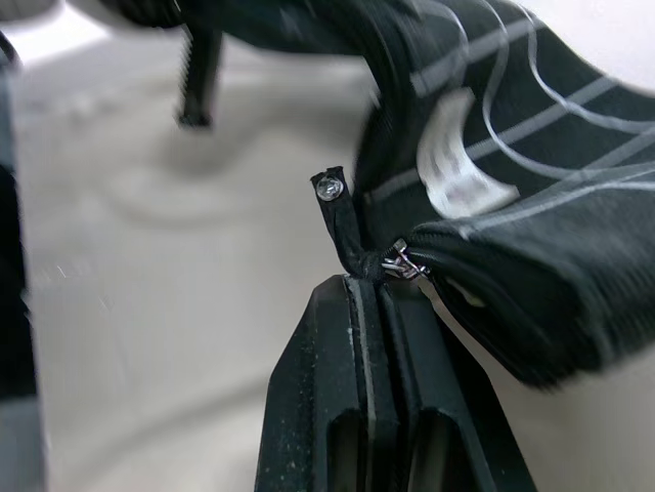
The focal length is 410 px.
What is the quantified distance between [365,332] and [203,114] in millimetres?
126

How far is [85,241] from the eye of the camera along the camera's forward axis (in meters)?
0.178

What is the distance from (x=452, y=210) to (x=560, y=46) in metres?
0.081

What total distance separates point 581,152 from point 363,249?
0.239 ft

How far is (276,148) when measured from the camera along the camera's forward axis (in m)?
0.183

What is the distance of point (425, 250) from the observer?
0.273ft

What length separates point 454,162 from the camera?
124 millimetres

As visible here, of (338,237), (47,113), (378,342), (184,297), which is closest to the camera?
(378,342)

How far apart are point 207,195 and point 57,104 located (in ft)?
0.460

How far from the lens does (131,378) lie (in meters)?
0.136

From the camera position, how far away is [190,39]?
5.94 inches

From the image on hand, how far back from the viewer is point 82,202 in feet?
0.634

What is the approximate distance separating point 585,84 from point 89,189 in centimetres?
21.5

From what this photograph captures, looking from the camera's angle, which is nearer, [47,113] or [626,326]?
[626,326]

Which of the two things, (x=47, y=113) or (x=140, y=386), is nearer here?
(x=140, y=386)

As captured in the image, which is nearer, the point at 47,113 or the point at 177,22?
the point at 177,22

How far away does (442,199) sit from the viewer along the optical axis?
120 mm

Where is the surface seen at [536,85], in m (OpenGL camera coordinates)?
(0.072, 0.055, -0.135)

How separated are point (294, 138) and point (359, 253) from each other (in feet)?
0.333

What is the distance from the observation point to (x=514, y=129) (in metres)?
0.127

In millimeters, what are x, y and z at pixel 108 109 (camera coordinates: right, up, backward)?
(-125, 80, -233)

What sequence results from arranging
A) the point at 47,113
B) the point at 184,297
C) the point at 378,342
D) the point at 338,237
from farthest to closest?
the point at 47,113 > the point at 184,297 > the point at 338,237 > the point at 378,342

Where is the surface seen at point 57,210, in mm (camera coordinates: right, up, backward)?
(-127, 17, -190)
